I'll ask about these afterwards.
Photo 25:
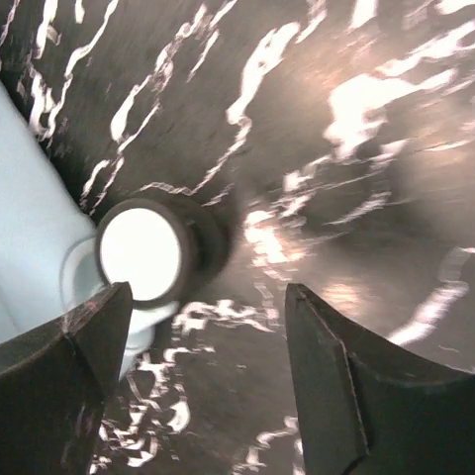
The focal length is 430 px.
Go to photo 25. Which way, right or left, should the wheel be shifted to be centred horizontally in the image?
right
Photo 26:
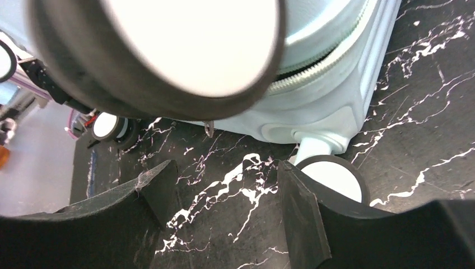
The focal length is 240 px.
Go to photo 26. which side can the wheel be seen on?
right
